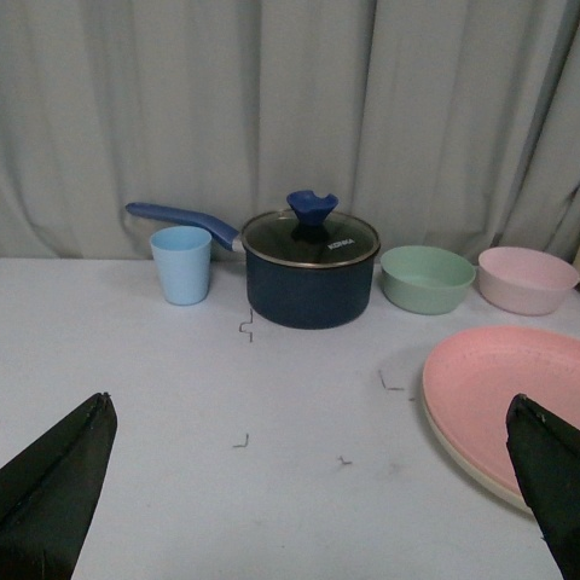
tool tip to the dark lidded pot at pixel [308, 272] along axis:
39.4 centimetres.
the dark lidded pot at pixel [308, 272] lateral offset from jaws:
Right by 4.8 centimetres.
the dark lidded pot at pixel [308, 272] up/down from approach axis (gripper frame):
Down by 17.2 centimetres.
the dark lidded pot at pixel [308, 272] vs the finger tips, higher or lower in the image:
Higher.
